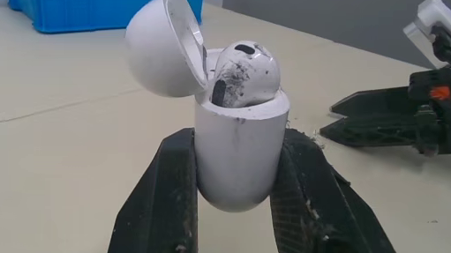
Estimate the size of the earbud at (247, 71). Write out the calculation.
Real span ~ 1.4 cm
Opposite edges: (243, 107), (252, 42)
Span in pixels = sqrt((252 - 243)**2 + (107 - 42)**2) = 66 px
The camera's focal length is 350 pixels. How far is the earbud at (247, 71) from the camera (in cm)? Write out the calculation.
Distance from the camera = focal length * real span / span in pixels = 350 * 1.4 / 66 = 7.4 cm
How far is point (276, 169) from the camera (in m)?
0.078
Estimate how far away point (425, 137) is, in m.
0.250
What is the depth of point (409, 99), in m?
0.264
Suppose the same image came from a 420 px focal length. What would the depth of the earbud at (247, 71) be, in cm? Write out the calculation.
Distance from the camera = focal length * real span / span in pixels = 420 * 1.4 / 66 = 8.9 cm
